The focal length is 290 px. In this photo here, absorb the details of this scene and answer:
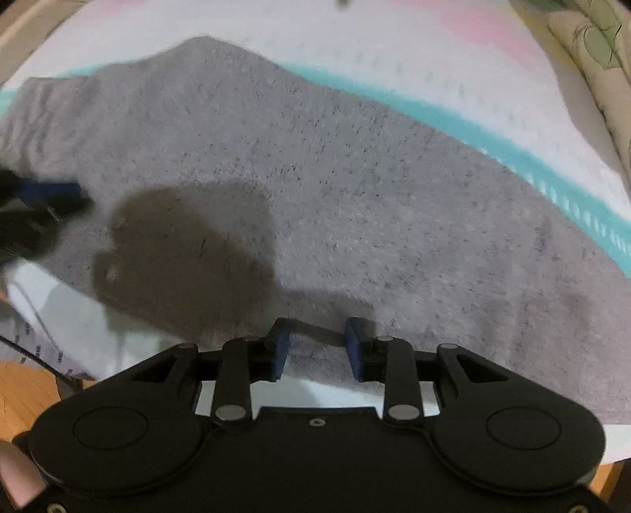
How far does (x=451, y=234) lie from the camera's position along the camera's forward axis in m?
0.165

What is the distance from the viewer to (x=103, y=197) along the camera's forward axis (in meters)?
0.174

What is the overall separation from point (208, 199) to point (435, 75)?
9.79 inches

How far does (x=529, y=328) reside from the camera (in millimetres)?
156

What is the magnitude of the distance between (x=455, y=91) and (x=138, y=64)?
32.9 centimetres

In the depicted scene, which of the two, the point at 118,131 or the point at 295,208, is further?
the point at 118,131

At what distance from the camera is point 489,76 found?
243 mm

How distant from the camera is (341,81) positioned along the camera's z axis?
221 millimetres

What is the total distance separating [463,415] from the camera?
5.2cm

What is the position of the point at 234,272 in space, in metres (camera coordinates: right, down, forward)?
(-0.043, 0.005, 0.149)

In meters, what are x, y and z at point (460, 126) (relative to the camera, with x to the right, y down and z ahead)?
(0.127, -0.120, 0.215)

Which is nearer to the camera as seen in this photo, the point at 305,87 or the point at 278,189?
the point at 278,189

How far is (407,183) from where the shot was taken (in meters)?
0.172

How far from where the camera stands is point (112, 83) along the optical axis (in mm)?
207

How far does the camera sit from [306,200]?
6.42 inches

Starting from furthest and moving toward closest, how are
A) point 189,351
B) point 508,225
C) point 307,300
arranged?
point 508,225
point 307,300
point 189,351

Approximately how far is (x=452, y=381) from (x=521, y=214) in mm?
172

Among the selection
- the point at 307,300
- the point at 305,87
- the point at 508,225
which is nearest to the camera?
the point at 307,300

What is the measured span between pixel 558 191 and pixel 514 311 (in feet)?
0.506

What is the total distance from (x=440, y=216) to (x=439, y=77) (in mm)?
178

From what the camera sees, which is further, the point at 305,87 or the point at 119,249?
the point at 305,87

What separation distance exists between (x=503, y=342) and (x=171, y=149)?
26.4 centimetres

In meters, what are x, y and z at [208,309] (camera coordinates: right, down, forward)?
(-0.056, 0.024, 0.143)
